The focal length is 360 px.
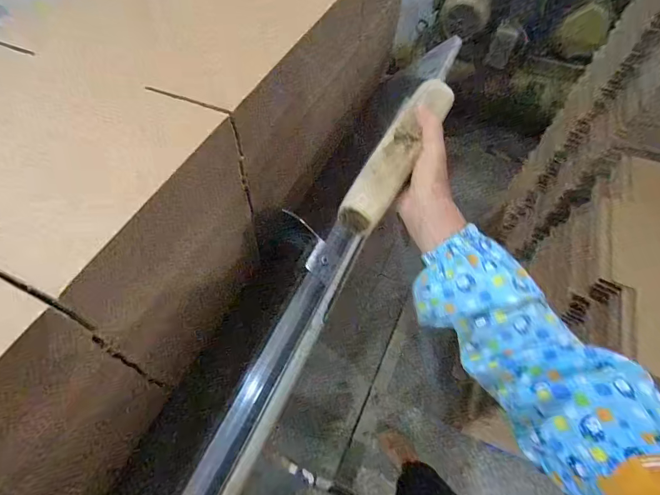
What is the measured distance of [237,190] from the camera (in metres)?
0.48

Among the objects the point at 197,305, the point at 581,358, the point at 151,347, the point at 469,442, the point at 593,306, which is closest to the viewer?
the point at 581,358

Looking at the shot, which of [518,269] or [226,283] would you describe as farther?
[226,283]

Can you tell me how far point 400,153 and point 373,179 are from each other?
0.04 metres

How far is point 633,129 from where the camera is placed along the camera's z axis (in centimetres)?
73.4

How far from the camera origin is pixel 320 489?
118.0 cm

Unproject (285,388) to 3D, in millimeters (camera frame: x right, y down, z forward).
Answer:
(-51, 160, 406)

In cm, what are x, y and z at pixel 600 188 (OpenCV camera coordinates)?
(59.2, -13.1, 77.6)

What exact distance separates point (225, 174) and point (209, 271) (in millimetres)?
136

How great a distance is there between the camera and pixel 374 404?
1321 mm

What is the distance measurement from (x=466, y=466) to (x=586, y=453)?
1.11m

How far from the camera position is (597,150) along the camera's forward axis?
836mm

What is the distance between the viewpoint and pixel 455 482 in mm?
1196

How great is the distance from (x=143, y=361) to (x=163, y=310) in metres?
0.06

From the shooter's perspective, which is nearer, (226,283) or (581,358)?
(581,358)

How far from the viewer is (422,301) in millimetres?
381

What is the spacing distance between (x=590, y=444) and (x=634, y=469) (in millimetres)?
29

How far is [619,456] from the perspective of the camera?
24.7cm

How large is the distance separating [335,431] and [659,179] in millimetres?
1141

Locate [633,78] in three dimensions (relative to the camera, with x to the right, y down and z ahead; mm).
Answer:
(647, -360, 753)

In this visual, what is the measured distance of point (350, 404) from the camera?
125.7 centimetres

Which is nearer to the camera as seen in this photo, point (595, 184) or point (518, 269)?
point (518, 269)

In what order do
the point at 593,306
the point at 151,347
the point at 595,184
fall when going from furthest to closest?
the point at 595,184 → the point at 593,306 → the point at 151,347
